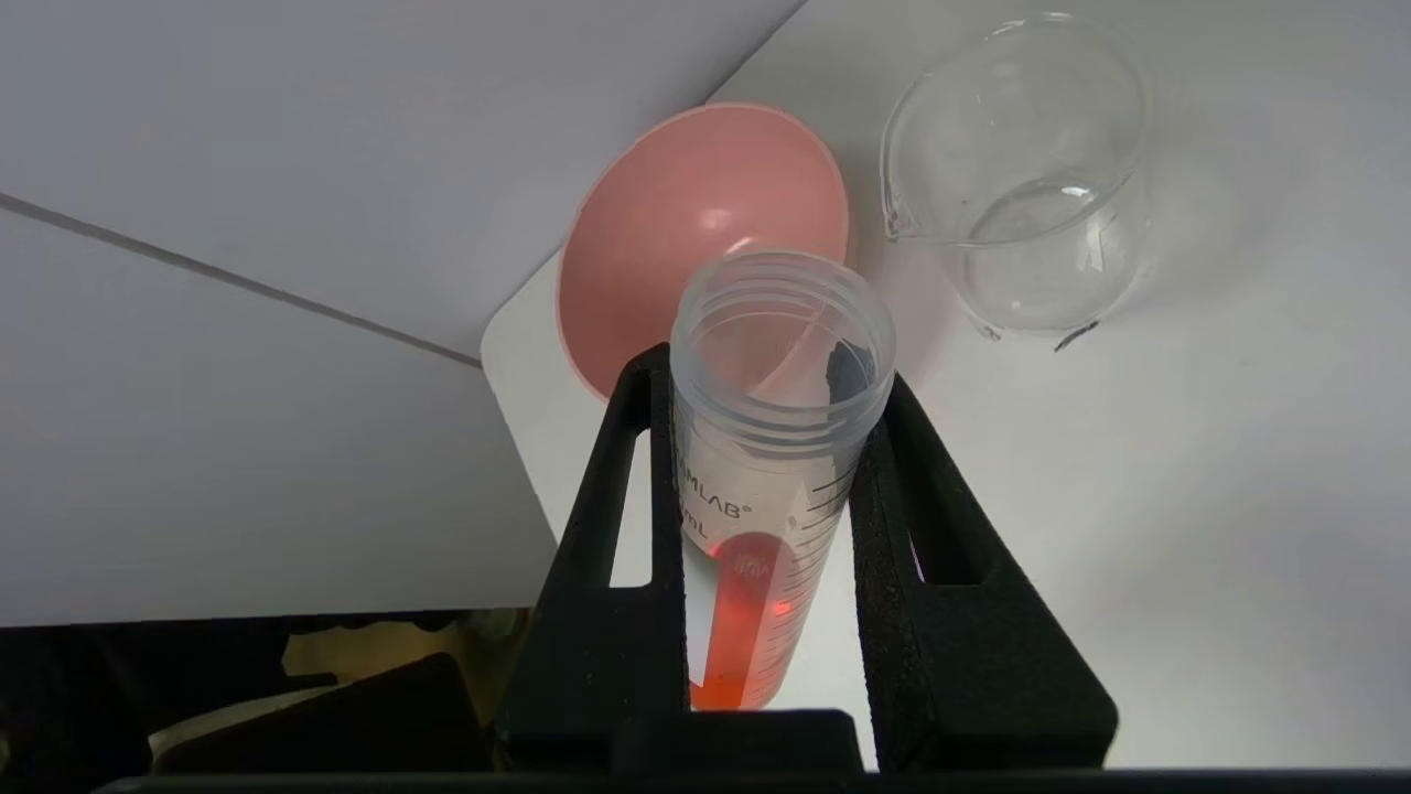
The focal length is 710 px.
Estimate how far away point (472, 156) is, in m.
0.382
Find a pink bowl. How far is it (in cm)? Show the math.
Location: (722, 185)
Edges: (558, 303), (827, 149)
Apparent size = √((827 − 558)² + (303 − 149)²) = 310 px
True size ≈ 14.6 cm
Depth = focal length × true size / apparent size = 710 × 14.6 / 310 = 33.4 cm
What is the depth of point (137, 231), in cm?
32.8
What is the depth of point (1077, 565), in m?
0.279
